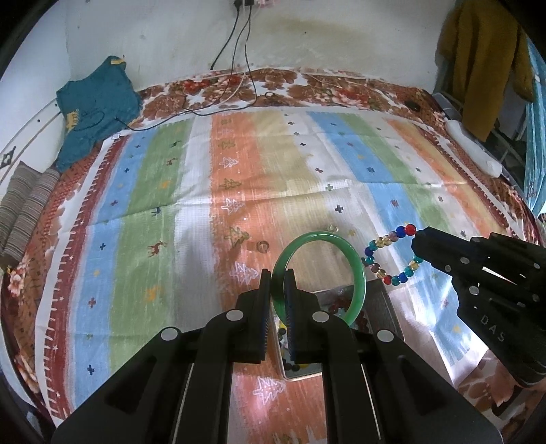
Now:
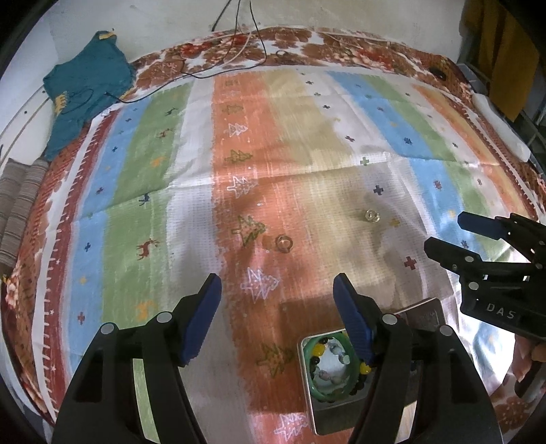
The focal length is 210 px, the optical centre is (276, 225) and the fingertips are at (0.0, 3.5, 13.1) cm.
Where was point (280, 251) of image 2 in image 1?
[259, 252]
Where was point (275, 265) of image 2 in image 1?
[255, 262]
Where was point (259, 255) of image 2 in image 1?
[244, 254]
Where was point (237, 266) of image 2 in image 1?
[227, 261]
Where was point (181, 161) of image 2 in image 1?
[185, 185]
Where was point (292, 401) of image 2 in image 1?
[268, 367]
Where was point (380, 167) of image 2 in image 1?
[342, 191]
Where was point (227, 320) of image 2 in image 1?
[219, 297]
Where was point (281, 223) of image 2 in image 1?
[261, 233]
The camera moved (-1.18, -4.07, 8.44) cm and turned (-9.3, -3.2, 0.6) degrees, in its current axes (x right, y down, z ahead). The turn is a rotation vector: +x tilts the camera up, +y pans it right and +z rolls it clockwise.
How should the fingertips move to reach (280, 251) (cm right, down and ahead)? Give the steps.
In image 1: (259, 252)
Lens distortion: small
With the camera's turn undone = (259, 252) rotated by (9.3, 3.2, -0.6) degrees = (271, 218)
Parallax in y = 218 − 251 = -33 px
Pixels from centre = 218 − 225 = -7 px
Depth = (focal length × move down − pixels from centre × move ahead) / parallax = (210 × (-4.07) − (-7) × 8.44) / (-33) = (-854.7 − (-59.08)) / (-33) = -795.62 / (-33) = 24.1 cm
Right of the camera = (x − centre x) × depth / focal length = (280 − 276) × 24.1 / 210 = 0.5 cm
Down from the camera = (y − centre y) × depth / focal length = (251 − 225) × 24.1 / 210 = 3.0 cm
From the fingertips = (right, down, depth) − fingertips = (0.5, 3.0, 24.1) − (0.0, 3.5, 13.1) = (0.5, -0.5, 11.0) cm
Between the fingers? no
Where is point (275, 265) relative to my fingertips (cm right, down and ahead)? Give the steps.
In image 1: (255, 262)
Lens distortion: small
With the camera's turn undone = (255, 262) rotated by (9.3, 3.2, -0.6) degrees = (267, 228)
Parallax in y = 228 − 265 = -37 px
Pixels from centre = 228 − 225 = 3 px
Depth = (focal length × move down − pixels from centre × move ahead) / parallax = (210 × (-4.07) − 3 × 8.44) / (-37) = (-854.7 − 25.32) / (-37) = -880.02 / (-37) = 23.8 cm
Right of the camera ≈ -0.2 cm
Down from the camera ≈ 4.7 cm
From the fingertips = (right, down, depth) − fingertips = (-0.2, 4.7, 23.8) − (0.0, 3.5, 13.1) = (-0.2, 1.2, 10.7) cm
Between the fingers? no
